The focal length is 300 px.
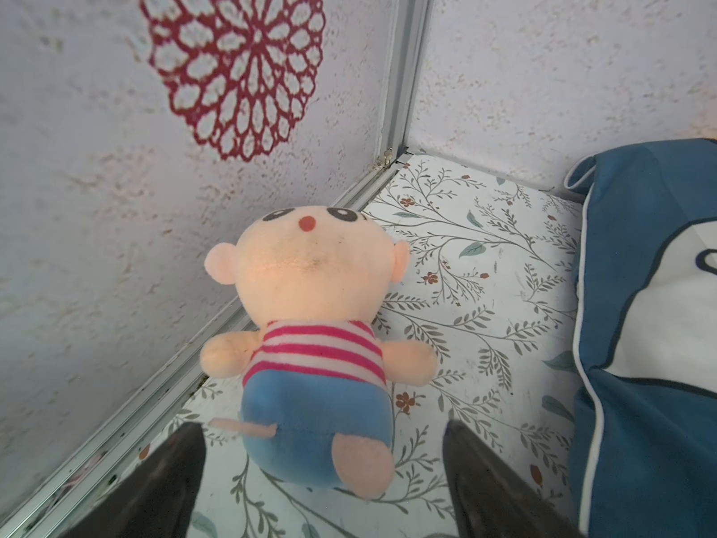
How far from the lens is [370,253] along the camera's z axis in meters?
0.191

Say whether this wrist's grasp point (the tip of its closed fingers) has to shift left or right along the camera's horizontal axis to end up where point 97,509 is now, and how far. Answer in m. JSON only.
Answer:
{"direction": "left", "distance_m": 0.043}

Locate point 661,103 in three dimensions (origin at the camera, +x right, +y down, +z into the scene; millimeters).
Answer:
(291, -150, 313)

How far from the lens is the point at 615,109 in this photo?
0.331 metres

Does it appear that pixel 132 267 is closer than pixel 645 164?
Yes

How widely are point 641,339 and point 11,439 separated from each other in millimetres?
402

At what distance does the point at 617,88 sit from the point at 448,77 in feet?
0.572

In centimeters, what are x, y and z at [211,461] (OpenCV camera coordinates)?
(-9.3, 11.4, 18.4)

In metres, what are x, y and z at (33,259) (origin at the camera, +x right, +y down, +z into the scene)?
(-0.189, -0.005, 0.160)

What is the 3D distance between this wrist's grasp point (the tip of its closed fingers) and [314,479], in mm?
65

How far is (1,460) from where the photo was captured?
0.178 meters

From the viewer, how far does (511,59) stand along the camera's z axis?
35.3 cm

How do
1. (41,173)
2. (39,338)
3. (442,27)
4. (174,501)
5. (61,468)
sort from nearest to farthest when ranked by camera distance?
(174,501)
(41,173)
(39,338)
(61,468)
(442,27)

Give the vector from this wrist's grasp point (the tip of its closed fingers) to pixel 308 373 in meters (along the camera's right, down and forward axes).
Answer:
(-0.019, 0.000, 0.056)

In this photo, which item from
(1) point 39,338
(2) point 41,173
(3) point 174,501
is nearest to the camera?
(3) point 174,501

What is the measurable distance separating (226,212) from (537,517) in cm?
27.2

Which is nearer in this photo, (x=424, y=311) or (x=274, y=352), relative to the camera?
(x=274, y=352)

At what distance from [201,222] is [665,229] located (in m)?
0.357

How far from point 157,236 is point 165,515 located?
0.203 m

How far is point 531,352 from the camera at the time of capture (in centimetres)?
24.0

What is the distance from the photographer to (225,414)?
205 mm

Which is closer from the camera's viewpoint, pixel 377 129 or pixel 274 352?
pixel 274 352

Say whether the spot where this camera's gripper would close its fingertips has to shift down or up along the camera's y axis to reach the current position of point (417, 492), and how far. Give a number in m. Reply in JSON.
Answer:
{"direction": "down", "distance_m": 0.073}

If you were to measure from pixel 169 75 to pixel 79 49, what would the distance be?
0.154ft

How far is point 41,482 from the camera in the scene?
20.5 centimetres

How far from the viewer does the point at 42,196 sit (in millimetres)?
152

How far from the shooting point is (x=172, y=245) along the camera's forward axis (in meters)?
0.233
